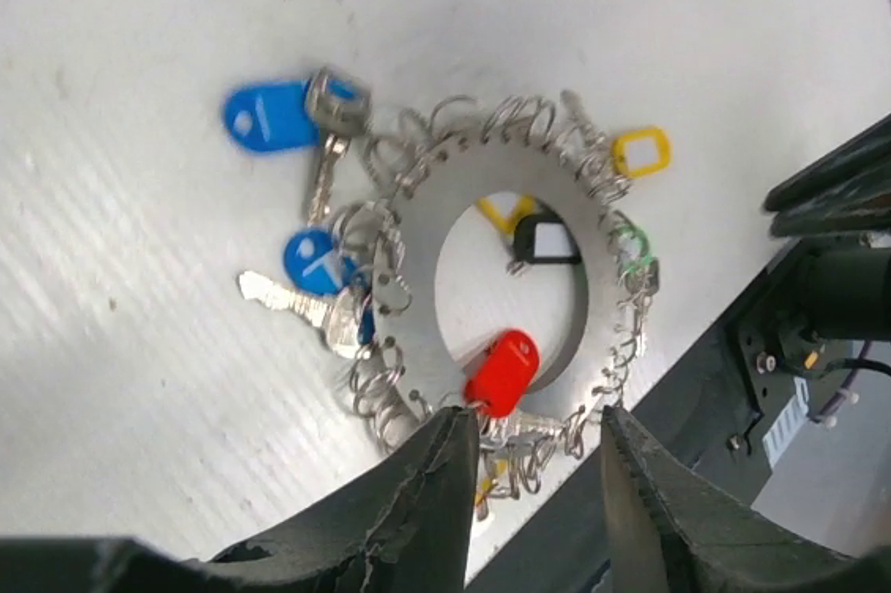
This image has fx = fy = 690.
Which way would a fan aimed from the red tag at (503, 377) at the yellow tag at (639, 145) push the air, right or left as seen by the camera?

Right

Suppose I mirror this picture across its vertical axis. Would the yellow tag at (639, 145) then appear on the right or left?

Left

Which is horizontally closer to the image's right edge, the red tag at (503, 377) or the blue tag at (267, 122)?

The red tag

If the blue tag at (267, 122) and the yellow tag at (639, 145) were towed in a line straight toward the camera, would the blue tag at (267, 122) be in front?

Yes

